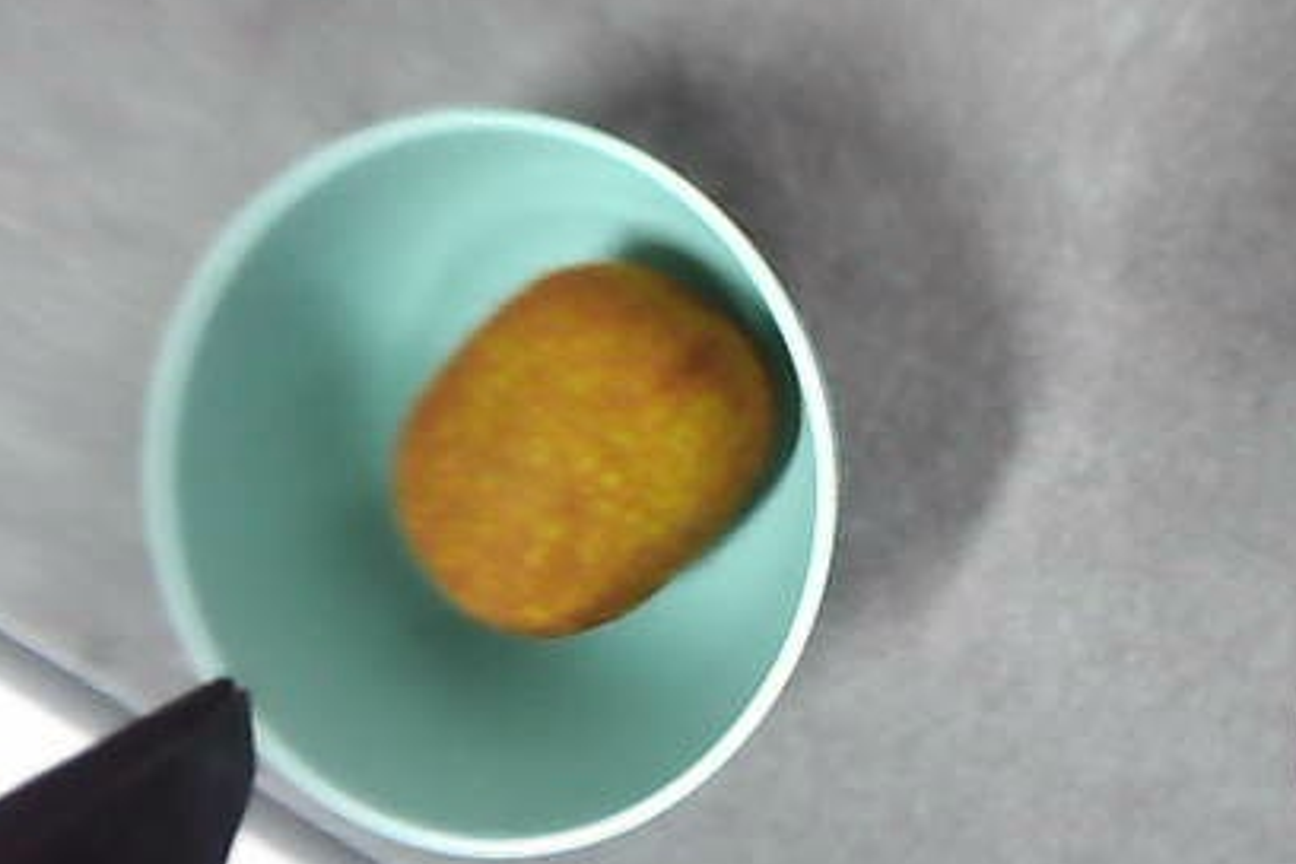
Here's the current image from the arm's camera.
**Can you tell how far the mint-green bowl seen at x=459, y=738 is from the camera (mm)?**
approximately 252 millimeters

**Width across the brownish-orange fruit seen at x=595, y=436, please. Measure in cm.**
approximately 6.8 centimeters

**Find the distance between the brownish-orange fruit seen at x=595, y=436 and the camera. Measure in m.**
approximately 0.235 meters

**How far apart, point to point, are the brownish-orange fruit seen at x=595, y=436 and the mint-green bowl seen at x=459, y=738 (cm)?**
approximately 6.2 centimeters

